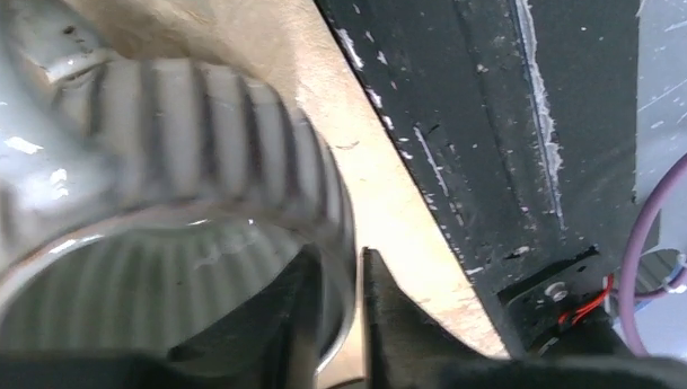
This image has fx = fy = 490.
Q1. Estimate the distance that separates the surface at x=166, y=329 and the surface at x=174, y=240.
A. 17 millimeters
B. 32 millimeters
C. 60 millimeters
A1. B

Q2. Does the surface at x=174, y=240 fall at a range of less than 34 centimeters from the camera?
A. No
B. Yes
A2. B

